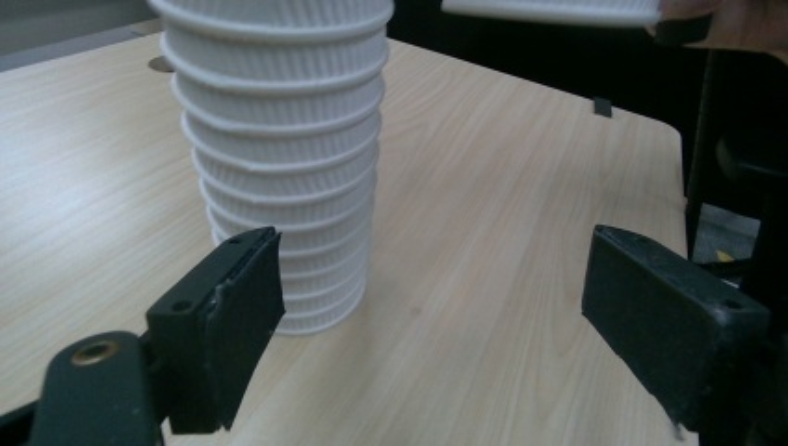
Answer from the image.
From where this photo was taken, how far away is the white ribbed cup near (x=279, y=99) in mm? about 125 millimetres
